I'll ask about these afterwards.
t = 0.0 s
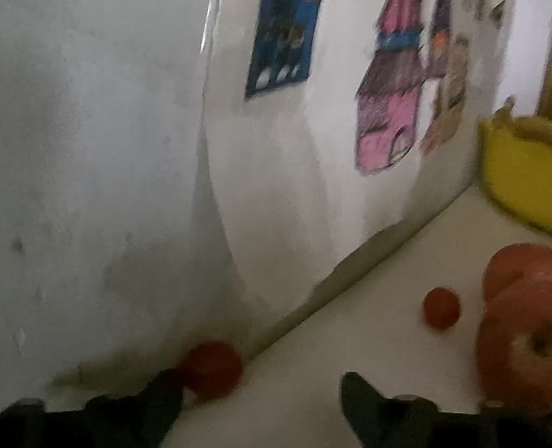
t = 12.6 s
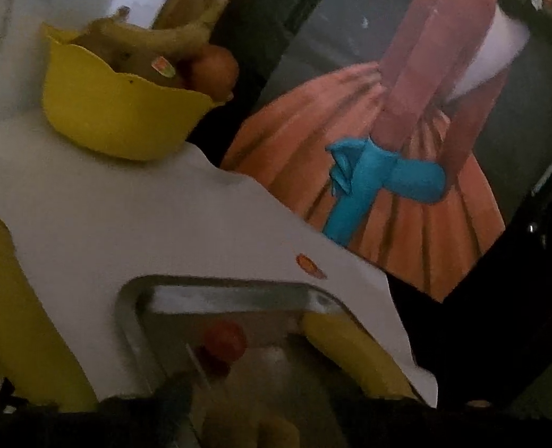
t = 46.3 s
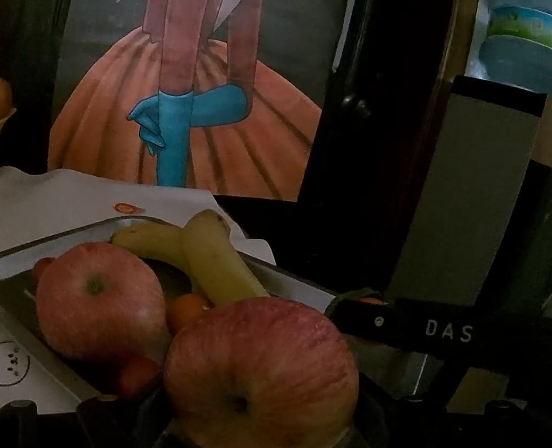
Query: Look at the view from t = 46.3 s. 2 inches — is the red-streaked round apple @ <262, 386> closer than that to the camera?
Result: nope
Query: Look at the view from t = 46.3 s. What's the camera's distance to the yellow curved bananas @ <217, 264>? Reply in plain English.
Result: Relative to the camera, the yellow curved bananas @ <217, 264> sits at a depth of 9.7 inches.
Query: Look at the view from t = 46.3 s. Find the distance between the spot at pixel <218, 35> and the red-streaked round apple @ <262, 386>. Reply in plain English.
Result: In the real scene, the spot at pixel <218, 35> and the red-streaked round apple @ <262, 386> are separated by 32.4 inches, point to point.
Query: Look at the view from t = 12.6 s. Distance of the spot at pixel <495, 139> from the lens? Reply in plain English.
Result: Relative to the camera, the spot at pixel <495, 139> sits at a depth of 29.1 inches.
